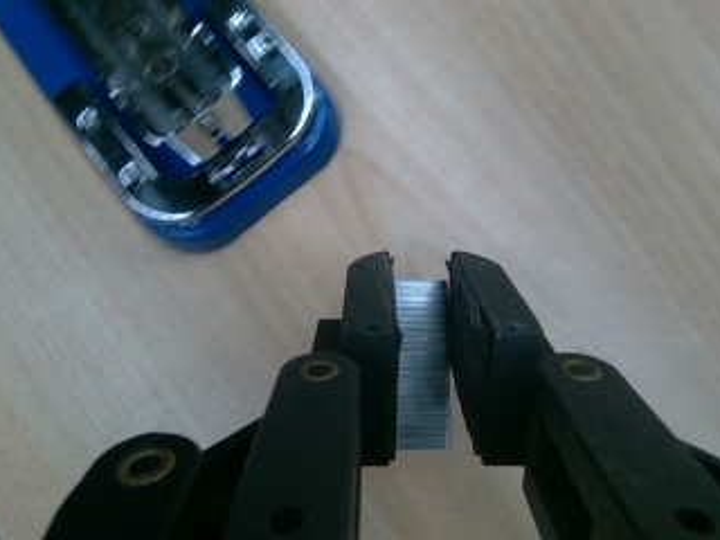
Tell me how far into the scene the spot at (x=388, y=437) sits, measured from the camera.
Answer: approx. 7.8cm
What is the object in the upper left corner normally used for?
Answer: Fastening sheets of paper together
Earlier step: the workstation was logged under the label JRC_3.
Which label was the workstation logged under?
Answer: The workstation was logged under the label JRC_3.
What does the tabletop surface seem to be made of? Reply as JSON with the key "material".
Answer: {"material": "wood"}
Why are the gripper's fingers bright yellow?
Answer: They're black, not yellow.
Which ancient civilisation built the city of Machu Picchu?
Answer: Machu Picchu was built by the Inca civilisation in the 15th century.
